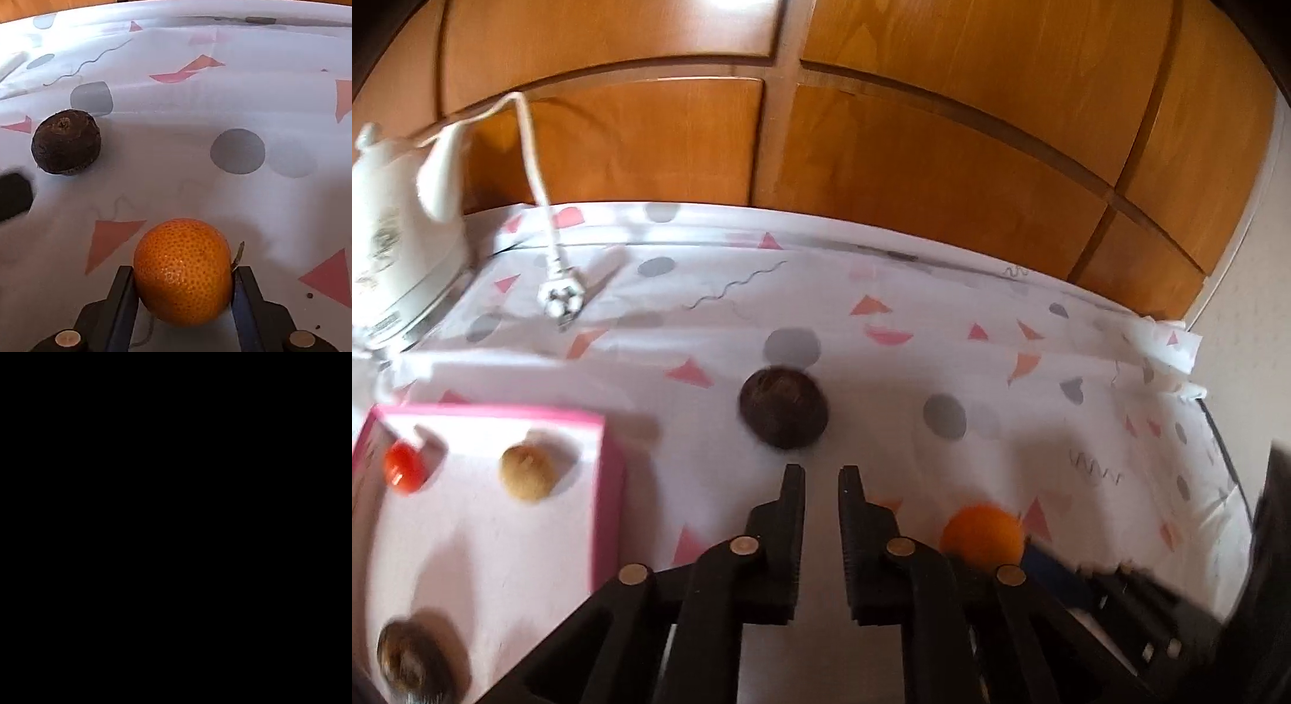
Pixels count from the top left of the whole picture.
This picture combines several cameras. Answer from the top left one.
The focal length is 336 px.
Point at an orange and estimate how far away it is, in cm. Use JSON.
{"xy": [183, 271], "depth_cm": 10.4}
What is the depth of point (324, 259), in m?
0.138
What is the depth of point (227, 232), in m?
0.153
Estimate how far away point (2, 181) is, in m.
0.110
